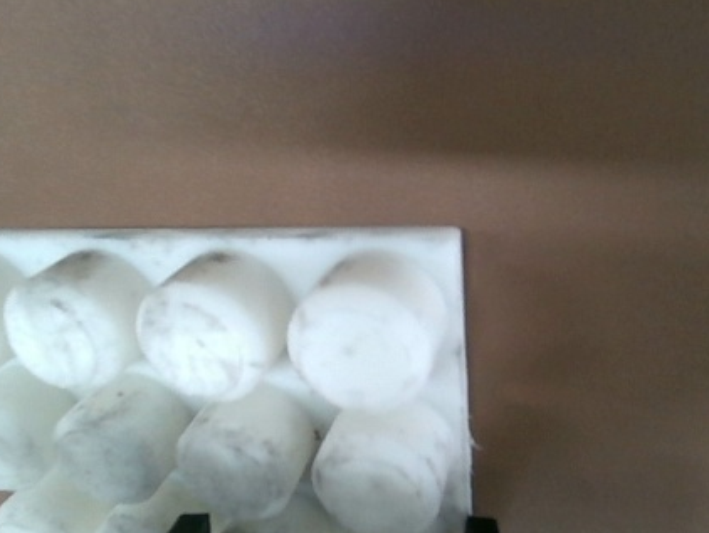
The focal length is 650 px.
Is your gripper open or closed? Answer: It looks open.
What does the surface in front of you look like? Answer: It is a plain brown surface with some soft shadows on it.
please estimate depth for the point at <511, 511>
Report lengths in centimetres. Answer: The depth is 15.1 centimeters.
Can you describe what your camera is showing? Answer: A white tray-like object with rows of rounded, cup-shaped bumps marked by dark smudges lies on a brown surface, with two dark gripper tips at the bottom edge of the view.
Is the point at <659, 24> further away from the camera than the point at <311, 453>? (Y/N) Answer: N
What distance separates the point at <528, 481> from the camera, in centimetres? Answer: It's about 14.6 centimeters away.
